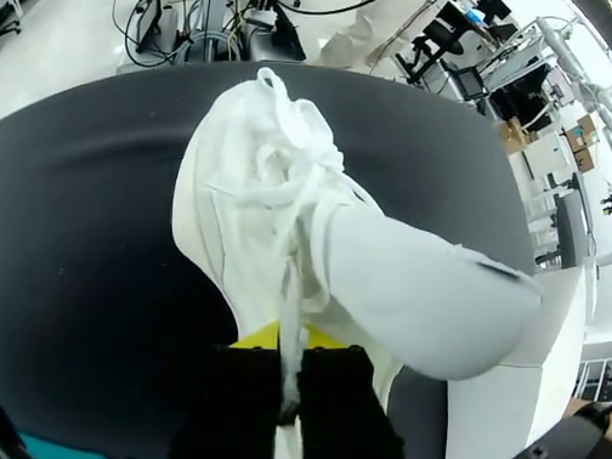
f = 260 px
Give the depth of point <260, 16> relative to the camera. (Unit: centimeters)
81.4

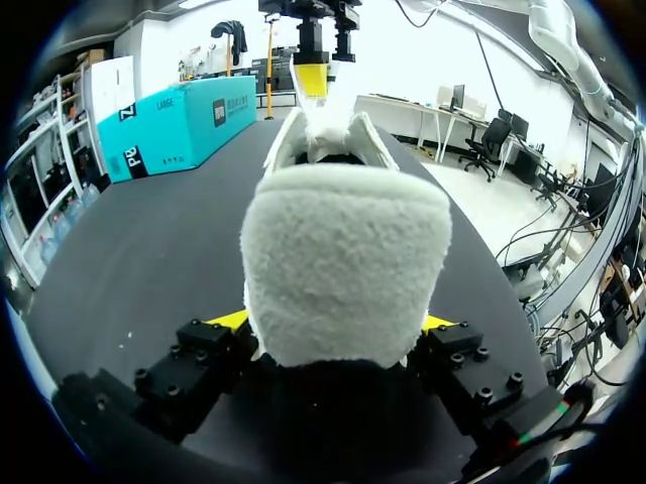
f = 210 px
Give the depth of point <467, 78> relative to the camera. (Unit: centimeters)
221.6

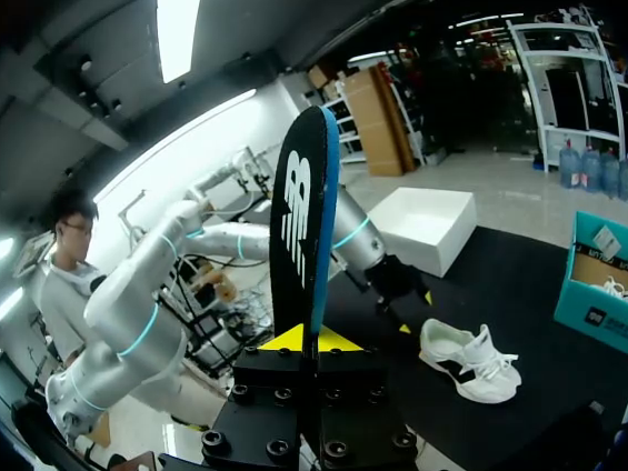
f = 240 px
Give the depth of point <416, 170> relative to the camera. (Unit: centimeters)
332.6

